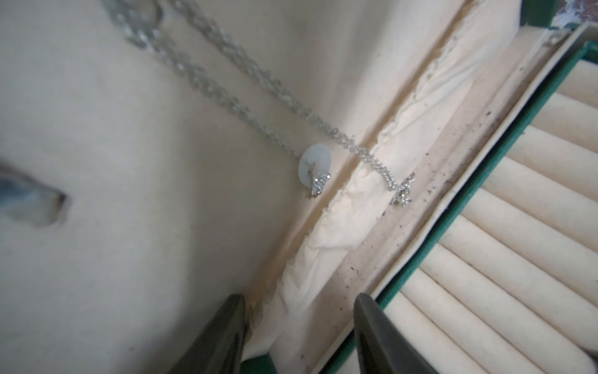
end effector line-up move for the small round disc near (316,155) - 7 mm right, 61 mm up
